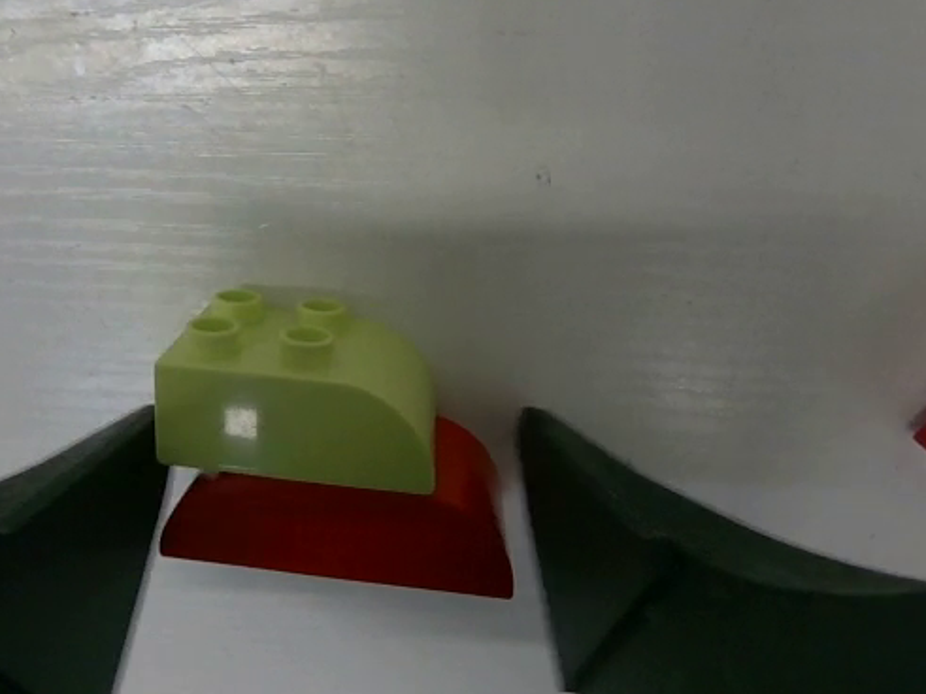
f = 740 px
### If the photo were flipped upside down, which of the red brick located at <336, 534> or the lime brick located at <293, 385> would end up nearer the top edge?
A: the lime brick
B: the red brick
B

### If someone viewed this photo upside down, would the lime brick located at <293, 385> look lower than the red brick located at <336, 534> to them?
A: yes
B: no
A

